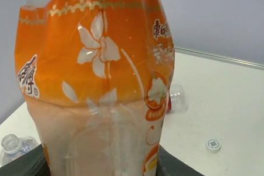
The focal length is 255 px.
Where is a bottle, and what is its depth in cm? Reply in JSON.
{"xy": [96, 80], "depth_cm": 6.6}
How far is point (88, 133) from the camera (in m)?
0.07
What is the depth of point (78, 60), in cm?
6.5
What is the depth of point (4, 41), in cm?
66.2
